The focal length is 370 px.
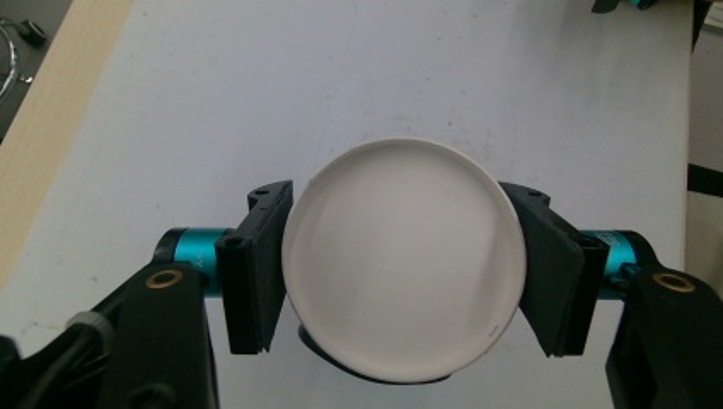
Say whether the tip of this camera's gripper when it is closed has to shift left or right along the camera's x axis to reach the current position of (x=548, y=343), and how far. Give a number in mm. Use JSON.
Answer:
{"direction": "right", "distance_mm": 31}

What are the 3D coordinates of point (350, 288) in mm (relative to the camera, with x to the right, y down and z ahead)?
(-3, 20, 87)

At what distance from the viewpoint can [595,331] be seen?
10.80 inches

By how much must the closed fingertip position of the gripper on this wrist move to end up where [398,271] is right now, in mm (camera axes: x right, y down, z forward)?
(-1, 9, -26)

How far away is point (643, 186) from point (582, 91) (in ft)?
0.31

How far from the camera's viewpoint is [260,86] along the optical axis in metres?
0.32

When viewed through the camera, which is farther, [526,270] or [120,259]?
[120,259]

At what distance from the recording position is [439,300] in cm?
8.7

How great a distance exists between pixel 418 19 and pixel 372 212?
299mm

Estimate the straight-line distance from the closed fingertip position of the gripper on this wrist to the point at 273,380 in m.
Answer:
0.21

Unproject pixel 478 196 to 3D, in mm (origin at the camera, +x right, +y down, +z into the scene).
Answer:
(28, -2, 90)

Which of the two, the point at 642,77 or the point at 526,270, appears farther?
the point at 642,77

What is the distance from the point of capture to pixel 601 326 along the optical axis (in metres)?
0.28

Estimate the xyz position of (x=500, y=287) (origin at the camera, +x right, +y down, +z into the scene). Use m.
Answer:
(0.032, 0.019, 0.086)

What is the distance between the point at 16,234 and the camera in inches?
11.42

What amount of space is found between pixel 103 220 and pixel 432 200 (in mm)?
299

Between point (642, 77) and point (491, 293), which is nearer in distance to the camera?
point (491, 293)

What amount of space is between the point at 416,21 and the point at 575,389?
32.3 cm

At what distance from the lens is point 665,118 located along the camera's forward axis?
0.31 m

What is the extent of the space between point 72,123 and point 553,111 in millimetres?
408

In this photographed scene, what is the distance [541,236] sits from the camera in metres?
0.08

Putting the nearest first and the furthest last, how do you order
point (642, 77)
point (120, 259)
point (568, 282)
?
point (568, 282) < point (120, 259) < point (642, 77)

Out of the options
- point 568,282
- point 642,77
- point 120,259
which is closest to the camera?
point 568,282

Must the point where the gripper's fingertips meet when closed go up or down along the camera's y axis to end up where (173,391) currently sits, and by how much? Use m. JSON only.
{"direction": "down", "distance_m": 0.016}

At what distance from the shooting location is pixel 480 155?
30.4cm

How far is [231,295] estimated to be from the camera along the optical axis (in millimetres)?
76

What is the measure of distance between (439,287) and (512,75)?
0.954 feet
